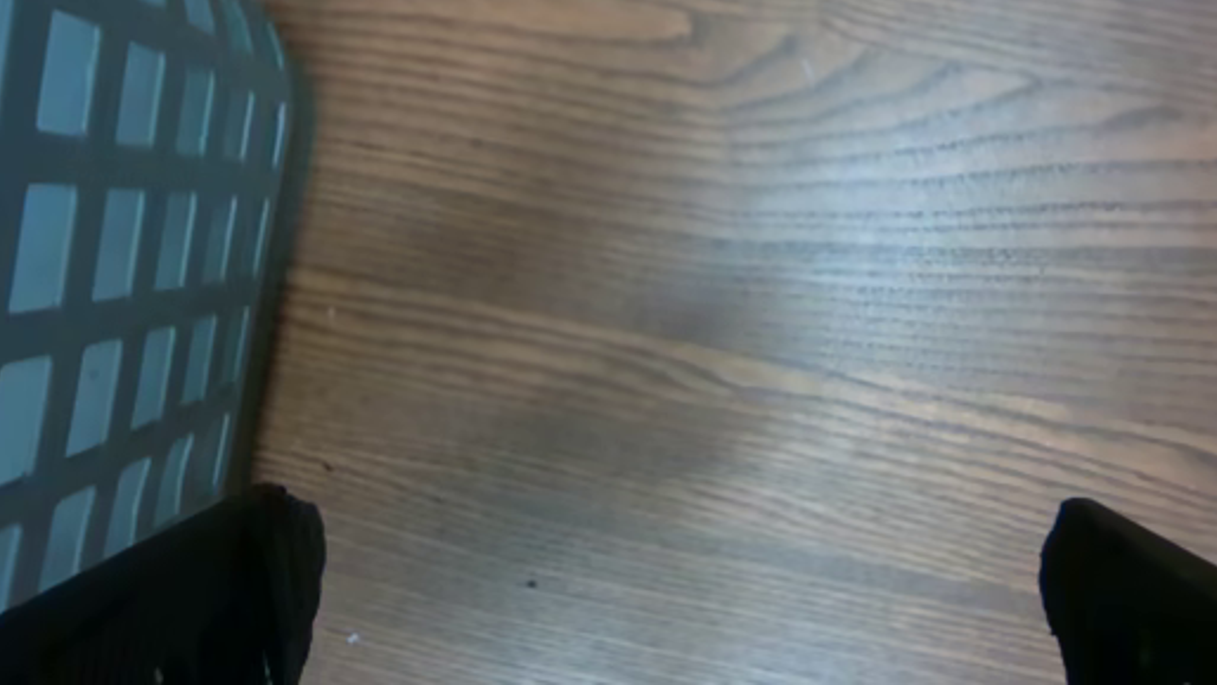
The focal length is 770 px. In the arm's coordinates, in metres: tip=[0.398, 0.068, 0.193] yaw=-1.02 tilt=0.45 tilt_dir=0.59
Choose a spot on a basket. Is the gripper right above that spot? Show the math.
Basket: pixel (74, 238)
Where the gripper would land: (679, 347)
Gap right in the picture ~ -0.127 m
Gap up in the picture ~ 0.037 m
Picture right, in the arm's axes = (cos(yaw), sin(yaw)) = (cos(-1.02), sin(-1.02)) = (0.523, -0.852)
Picture up, in the arm's axes = (-sin(yaw), cos(yaw)) = (0.852, 0.523)
Move = gap right * picture right + gap up * picture up = -0.127 * (0.523, -0.852) + 0.037 * (0.852, 0.523) = (-0.035, 0.128) m
New position = tip + move = (0.398, 0.068) + (-0.035, 0.128) = (0.363, 0.196) m
Distance to move = sqrt((-0.035)**2 + 0.128**2) = 0.133 m
Lined up (within 0.02 m)? 0.133 >= 0.02, so no
